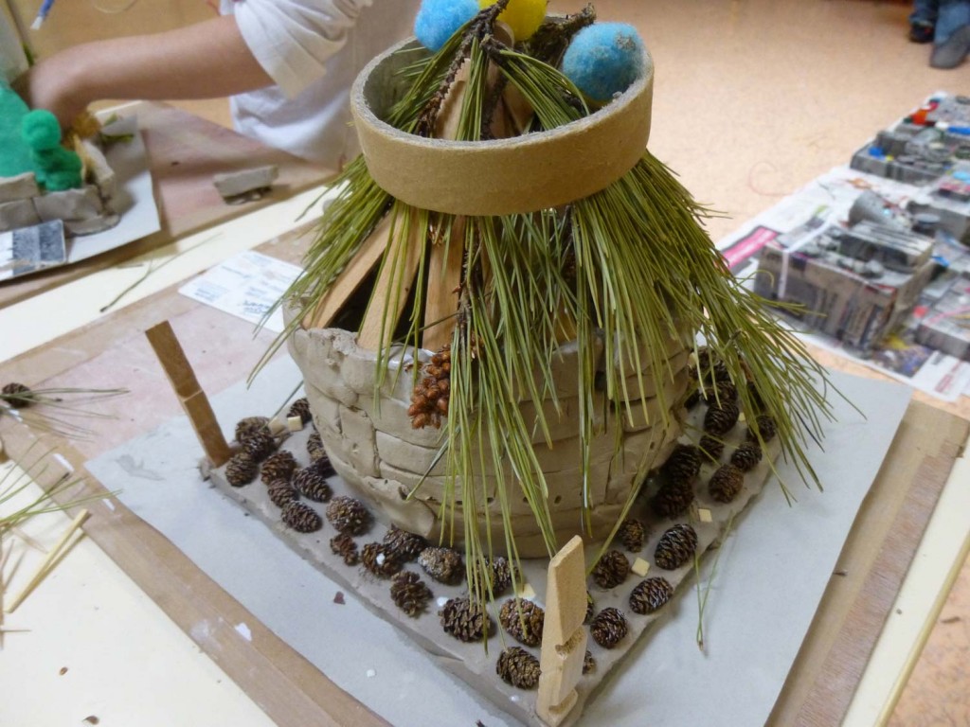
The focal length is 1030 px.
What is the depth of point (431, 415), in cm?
41.6
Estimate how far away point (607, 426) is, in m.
0.437
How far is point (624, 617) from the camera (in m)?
0.460
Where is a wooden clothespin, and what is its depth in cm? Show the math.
Pixel: (189, 393)
Edge pixels: (156, 327), (224, 462)
Apparent span = √((224 − 156)² + (462 − 327)²) = 151 px
Actual span ≈ 7.7 cm
Depth = focal length × actual span / apparent span = 1030 × 7.7 / 151 = 52.5 cm
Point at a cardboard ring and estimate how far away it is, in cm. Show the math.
Pixel: (498, 158)
Edge pixels: (362, 147), (641, 155)
Apparent span = √((641 − 362)² + (155 − 147)²) = 279 px
Actual span ≈ 10.8 cm
Depth = focal length × actual span / apparent span = 1030 × 10.8 / 279 = 39.9 cm
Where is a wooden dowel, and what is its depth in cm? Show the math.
Pixel: (48, 560)
Edge pixels: (8, 612), (86, 510)
Apparent span = √((86 − 8)² + (612 − 510)²) = 128 px
Actual span ≈ 6.6 cm
Depth = focal length × actual span / apparent span = 1030 × 6.6 / 128 = 53.1 cm
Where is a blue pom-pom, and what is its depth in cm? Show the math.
Pixel: (604, 59)
Edge pixels: (573, 82), (638, 34)
Apparent span = √((638 − 573)² + (82 − 34)²) = 81 px
Actual span ≈ 3.3 cm
Depth = focal length × actual span / apparent span = 1030 × 3.3 / 81 = 42.0 cm
